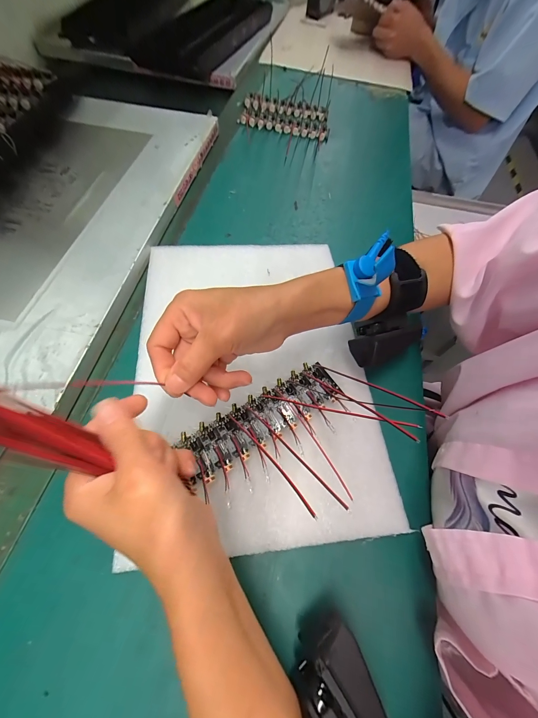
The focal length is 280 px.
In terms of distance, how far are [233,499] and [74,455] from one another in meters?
0.118

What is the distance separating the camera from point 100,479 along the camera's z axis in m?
0.147

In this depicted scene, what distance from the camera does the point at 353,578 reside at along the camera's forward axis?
0.210 metres

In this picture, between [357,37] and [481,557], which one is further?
[357,37]

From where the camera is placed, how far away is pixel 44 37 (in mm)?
577

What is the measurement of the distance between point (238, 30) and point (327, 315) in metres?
0.910

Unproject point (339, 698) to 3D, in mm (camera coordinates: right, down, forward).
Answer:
(37, 179, 147)

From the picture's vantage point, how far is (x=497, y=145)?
0.807 meters

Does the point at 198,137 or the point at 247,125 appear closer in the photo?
the point at 198,137

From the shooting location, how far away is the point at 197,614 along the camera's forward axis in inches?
5.16

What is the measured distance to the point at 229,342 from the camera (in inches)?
6.82

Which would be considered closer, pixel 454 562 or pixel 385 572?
pixel 454 562

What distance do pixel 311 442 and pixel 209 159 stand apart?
1.497 ft

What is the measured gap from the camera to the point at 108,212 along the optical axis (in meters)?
0.350

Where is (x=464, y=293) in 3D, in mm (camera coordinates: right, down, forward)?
(162, -55, 231)

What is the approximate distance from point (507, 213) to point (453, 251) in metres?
0.042

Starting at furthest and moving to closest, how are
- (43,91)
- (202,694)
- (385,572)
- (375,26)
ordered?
(375,26)
(43,91)
(385,572)
(202,694)

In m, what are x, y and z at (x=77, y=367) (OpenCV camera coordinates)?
(-0.170, 0.007, 0.247)

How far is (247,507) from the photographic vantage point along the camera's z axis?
214 mm

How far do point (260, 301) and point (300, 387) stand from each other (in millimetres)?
108

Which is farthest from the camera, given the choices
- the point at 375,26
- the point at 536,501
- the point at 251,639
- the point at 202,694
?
the point at 375,26

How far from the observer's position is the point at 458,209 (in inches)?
34.02

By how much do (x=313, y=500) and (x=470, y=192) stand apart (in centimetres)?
117.7
